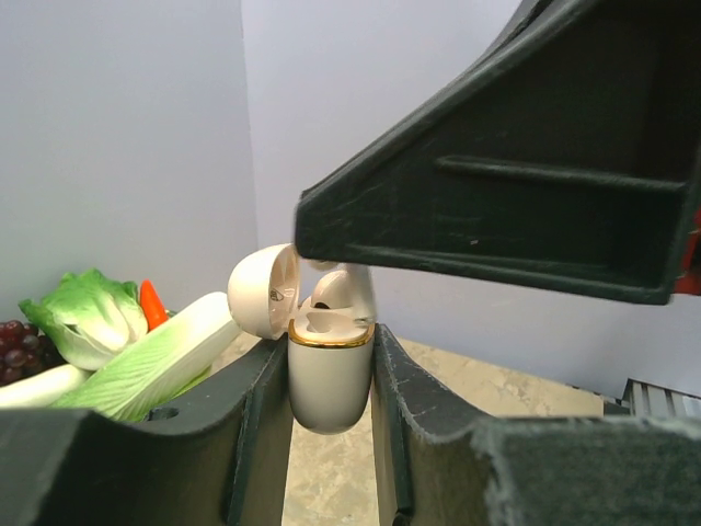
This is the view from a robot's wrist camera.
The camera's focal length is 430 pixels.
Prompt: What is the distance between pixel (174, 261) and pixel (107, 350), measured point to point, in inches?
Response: Around 11.0 in, point to point.

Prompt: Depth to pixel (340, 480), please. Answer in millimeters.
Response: Depth: 474 mm.

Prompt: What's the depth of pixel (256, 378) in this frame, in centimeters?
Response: That's 9.3 cm.

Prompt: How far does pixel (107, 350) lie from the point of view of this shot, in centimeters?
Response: Approximately 50.4 cm.

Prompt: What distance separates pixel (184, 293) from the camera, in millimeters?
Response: Looks like 794 mm.

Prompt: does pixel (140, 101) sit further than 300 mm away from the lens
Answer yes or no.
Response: Yes

